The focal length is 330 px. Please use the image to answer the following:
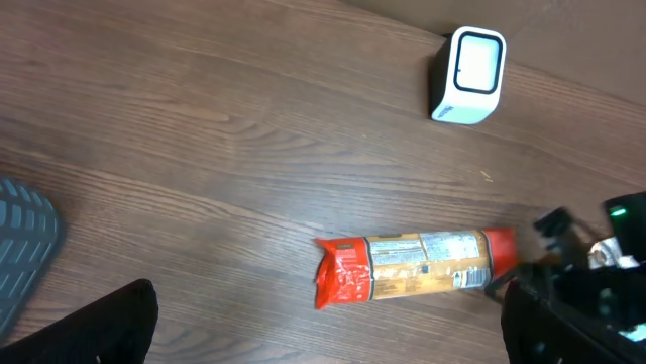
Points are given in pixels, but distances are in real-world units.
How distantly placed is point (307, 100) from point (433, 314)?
1.181 ft

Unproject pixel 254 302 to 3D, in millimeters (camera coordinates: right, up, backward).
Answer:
(-90, -153, -419)

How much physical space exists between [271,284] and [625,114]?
0.716m

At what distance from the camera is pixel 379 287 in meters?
0.420

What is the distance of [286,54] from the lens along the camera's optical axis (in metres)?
0.506

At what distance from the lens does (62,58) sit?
1.444ft

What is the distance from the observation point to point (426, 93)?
53.9cm

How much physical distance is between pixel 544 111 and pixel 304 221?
475 millimetres

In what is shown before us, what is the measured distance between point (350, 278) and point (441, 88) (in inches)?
12.15

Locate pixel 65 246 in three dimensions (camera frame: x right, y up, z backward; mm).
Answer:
(-315, -76, -392)

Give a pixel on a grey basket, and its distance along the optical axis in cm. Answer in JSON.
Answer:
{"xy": [25, 238], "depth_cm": 32.1}

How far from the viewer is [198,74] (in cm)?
47.2

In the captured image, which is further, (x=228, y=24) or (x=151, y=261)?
(x=228, y=24)

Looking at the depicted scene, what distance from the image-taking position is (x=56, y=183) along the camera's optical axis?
405mm

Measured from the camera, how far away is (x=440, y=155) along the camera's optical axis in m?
0.519

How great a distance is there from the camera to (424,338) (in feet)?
1.477

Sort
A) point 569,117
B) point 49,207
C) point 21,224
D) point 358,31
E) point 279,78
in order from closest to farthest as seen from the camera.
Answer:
point 21,224
point 49,207
point 279,78
point 358,31
point 569,117

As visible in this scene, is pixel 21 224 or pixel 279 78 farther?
pixel 279 78
